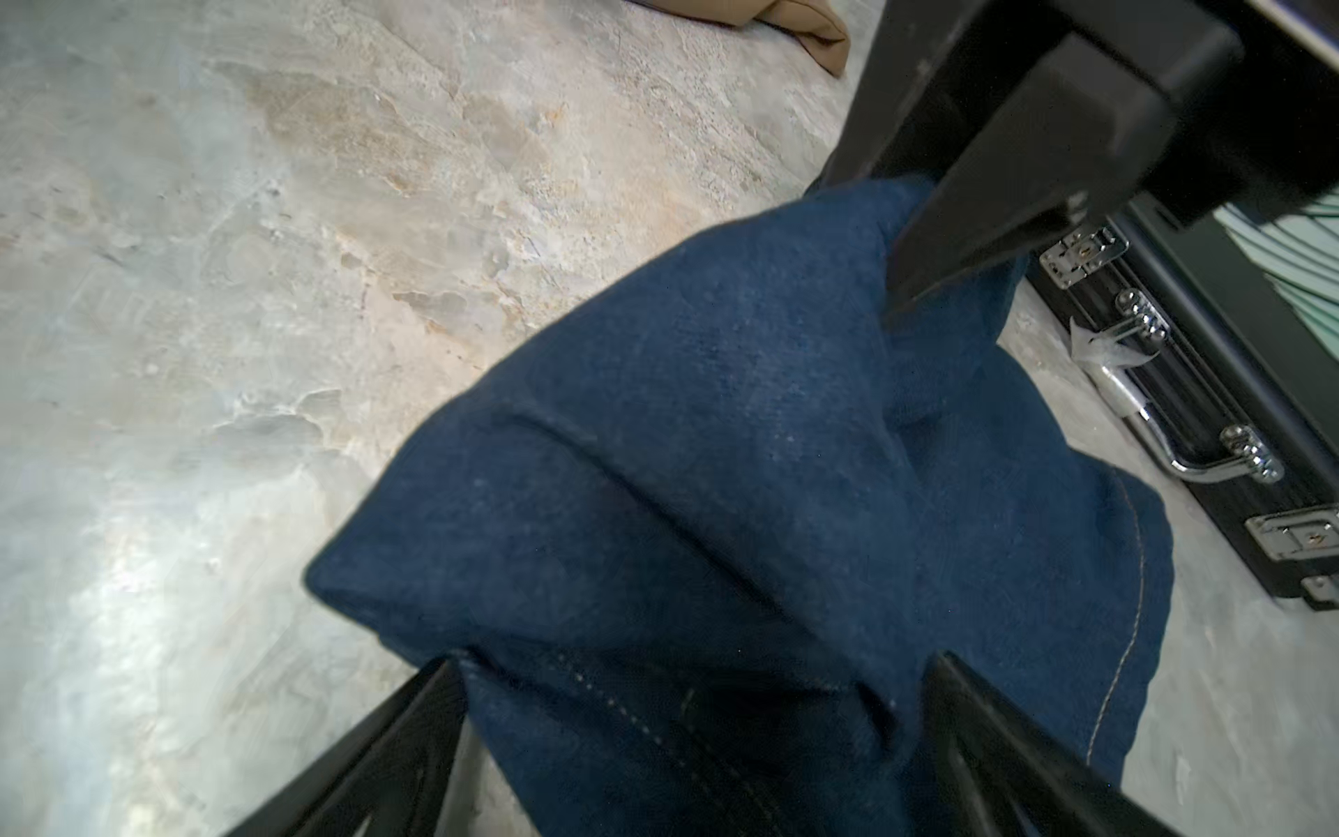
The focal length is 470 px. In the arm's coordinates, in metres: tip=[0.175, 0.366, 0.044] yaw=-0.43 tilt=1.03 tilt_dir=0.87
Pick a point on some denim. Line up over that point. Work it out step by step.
Denim: pixel (724, 471)
Spot straight below the gripper: (620, 686)
Gap right in the picture ≈ -0.002 m
Gap up in the picture ≈ 0.033 m
Picture right, in the arm's axes = (cos(yaw), sin(yaw)) = (cos(-0.43), sin(-0.43)) = (0.909, -0.417)
Picture up, in the arm's axes = (-sin(yaw), cos(yaw)) = (0.417, 0.909)
Move = gap right · picture right + gap up · picture up = -0.002 · (0.909, -0.417) + 0.033 · (0.417, 0.909) = (0.012, 0.031) m
New position = tip + move = (0.175, 0.366) + (0.012, 0.031) = (0.187, 0.397) m
Distance to move = √(0.012² + 0.031²) = 0.033 m
Lined up before the move (within 0.02 m)? 0.033 ≥ 0.02, so no
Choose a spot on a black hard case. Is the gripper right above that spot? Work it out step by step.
Black hard case: pixel (1196, 406)
Spot straight below the gripper: (620, 686)
Gap right in the picture ≈ 0.343 m
Gap up in the picture ≈ 0.142 m
Picture right, in the arm's axes = (cos(yaw), sin(yaw)) = (cos(-0.43), sin(-0.43)) = (0.909, -0.417)
Picture up, in the arm's axes = (-sin(yaw), cos(yaw)) = (0.417, 0.909)
Move = gap right · picture right + gap up · picture up = 0.343 · (0.909, -0.417) + 0.142 · (0.417, 0.909) = (0.371, -0.014) m
New position = tip + move = (0.175, 0.366) + (0.371, -0.014) = (0.546, 0.352) m
Distance to move = √(0.371² + (-0.014)²) = 0.371 m
Lined up (within 0.02 m)? 0.371 ≥ 0.02, so no
